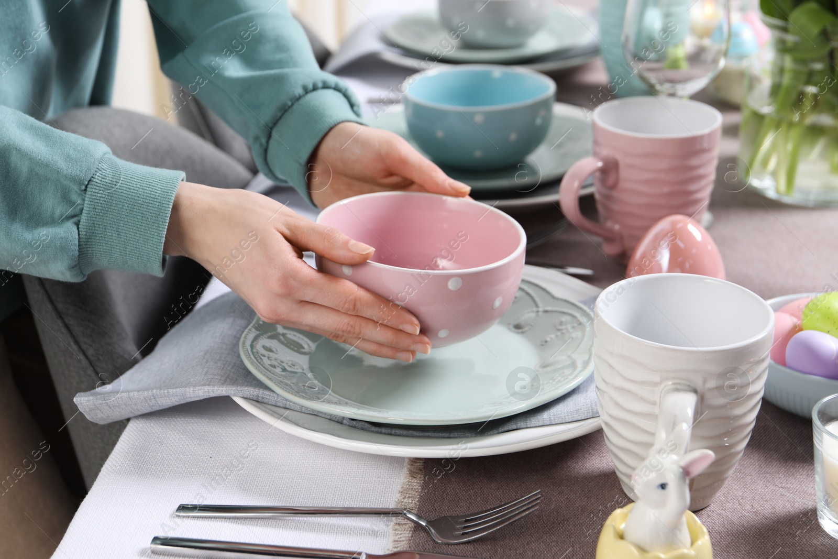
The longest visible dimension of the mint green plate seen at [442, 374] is 21.0 cm.
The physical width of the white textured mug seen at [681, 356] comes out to 9.0 cm.
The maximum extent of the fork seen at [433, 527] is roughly 19.6 cm.
